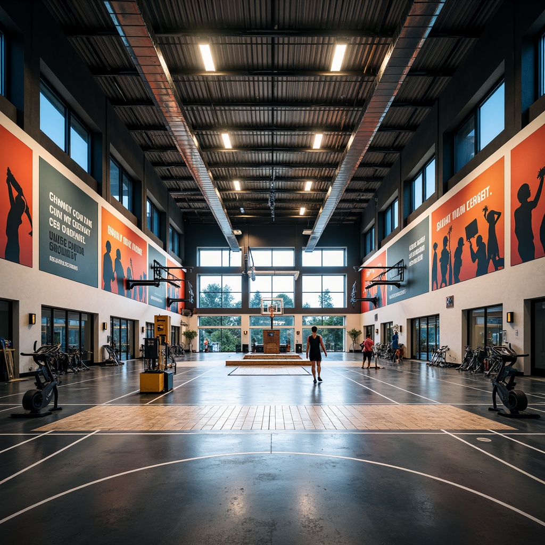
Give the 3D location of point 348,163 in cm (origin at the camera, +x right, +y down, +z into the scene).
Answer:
(354, -507, 2108)

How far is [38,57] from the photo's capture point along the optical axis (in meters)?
14.7

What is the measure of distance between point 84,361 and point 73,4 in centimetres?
1415

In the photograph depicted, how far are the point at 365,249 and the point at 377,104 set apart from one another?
81.3 ft

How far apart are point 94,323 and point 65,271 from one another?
4.39 meters

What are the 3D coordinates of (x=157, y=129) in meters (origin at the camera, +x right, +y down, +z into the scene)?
(-5.95, -7.41, 23.47)

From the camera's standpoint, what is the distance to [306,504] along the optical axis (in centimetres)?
411

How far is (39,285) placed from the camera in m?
15.4

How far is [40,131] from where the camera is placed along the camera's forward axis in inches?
610

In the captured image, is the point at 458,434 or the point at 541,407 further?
the point at 541,407

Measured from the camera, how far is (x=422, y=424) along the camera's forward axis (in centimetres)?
757

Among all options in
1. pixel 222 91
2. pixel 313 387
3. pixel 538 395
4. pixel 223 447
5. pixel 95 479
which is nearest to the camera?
pixel 95 479

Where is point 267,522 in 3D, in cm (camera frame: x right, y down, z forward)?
(-4, 205, 373)

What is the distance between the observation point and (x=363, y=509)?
400 centimetres

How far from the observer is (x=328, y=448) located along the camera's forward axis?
6012 millimetres

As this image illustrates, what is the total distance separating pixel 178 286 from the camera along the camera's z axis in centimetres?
3316

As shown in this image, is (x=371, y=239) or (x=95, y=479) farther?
(x=371, y=239)

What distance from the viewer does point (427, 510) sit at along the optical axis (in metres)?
3.98

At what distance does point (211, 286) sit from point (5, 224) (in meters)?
27.9

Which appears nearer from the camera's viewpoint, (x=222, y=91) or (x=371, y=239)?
(x=222, y=91)

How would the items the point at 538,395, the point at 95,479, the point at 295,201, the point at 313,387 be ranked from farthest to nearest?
the point at 295,201 → the point at 313,387 → the point at 538,395 → the point at 95,479

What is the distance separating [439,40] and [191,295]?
2420 cm

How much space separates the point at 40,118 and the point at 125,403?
36.2 ft
